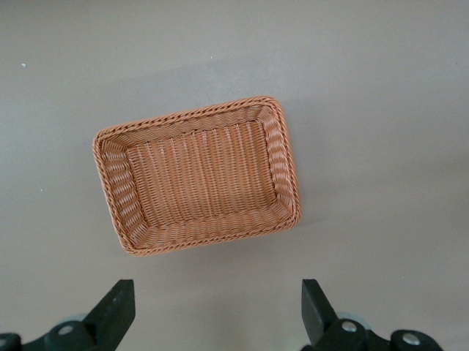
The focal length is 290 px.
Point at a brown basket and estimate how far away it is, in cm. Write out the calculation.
Pixel: (194, 117)
Edges: (105, 197), (292, 158)
Span in the image = sqrt((292 - 105)^2 + (197 - 158)^2) = 191 px
Real span: about 33.9 cm
Depth = focal length * real span / span in the image = 290 * 33.9 / 191 = 51.5 cm
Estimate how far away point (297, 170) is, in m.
0.559
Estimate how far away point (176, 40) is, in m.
0.524
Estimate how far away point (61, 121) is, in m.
0.550
